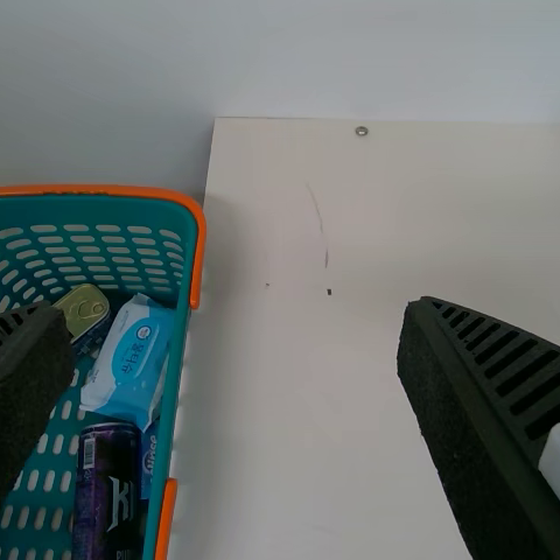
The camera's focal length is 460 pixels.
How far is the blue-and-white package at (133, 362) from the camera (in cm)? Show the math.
True size ≈ 13.3 cm
Edges: (114, 416), (155, 302)
Apparent size = √((155 − 114)² + (416 − 302)²) = 121 px
Depth = focal length × true size ÷ apparent size = 460 × 13.3 ÷ 121 = 50.6 cm
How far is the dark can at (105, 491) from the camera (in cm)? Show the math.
True size ≈ 5.7 cm
Edges: (76, 491), (138, 491)
Apparent size = 138 − 76 = 62 px
Depth = focal length × true size ÷ apparent size = 460 × 5.7 ÷ 62 = 42.3 cm
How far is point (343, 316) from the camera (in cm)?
41.4
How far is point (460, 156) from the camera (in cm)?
50.1
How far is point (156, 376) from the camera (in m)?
0.483
